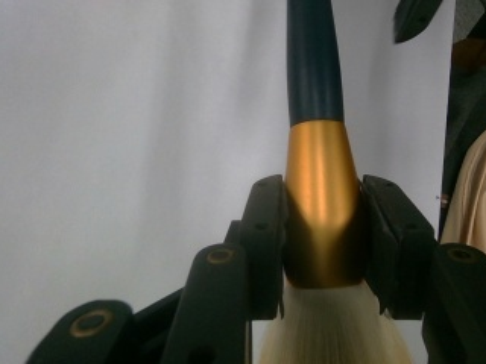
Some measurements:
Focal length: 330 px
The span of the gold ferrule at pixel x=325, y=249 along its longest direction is 1.6 in.
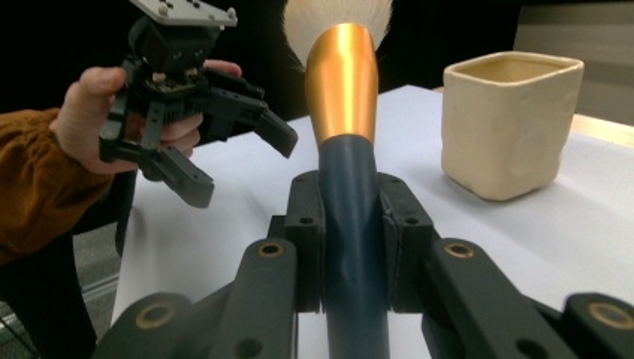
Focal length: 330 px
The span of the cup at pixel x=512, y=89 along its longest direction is 5.4 in.
